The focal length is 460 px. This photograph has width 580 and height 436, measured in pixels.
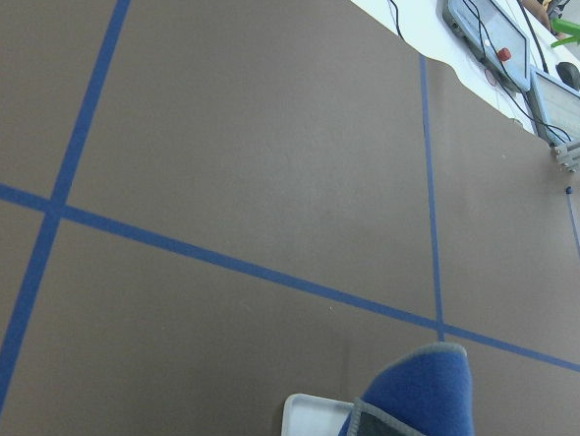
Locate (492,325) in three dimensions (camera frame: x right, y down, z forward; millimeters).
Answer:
(251, 133, 575)

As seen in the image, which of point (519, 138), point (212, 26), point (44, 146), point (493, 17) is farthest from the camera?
point (493, 17)

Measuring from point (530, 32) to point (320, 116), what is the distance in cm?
98.1

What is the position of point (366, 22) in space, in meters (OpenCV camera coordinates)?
(0.095, -0.244, 0.571)

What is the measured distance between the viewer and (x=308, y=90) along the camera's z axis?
0.47 m

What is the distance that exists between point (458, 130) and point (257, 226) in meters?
0.39

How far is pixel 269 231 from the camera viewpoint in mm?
396

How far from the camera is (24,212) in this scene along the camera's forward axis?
28.1 cm

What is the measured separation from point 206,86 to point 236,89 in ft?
0.10

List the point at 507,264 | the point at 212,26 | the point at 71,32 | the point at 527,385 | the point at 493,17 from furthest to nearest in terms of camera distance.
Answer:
the point at 493,17
the point at 507,264
the point at 527,385
the point at 212,26
the point at 71,32

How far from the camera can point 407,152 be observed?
55.7 centimetres

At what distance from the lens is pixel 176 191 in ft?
1.15

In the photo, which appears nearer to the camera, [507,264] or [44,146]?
[44,146]

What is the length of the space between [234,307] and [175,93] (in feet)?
0.59

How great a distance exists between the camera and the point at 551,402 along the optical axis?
61.8 cm

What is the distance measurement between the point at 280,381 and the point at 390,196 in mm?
245

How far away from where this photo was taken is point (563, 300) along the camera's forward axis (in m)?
0.72

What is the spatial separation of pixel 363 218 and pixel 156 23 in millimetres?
267

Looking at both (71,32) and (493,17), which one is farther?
(493,17)

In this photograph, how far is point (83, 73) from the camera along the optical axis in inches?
12.86

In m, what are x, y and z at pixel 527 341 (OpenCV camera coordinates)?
(0.318, 0.165, 0.620)

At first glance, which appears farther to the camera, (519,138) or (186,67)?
(519,138)

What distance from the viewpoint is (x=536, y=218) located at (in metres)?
0.73
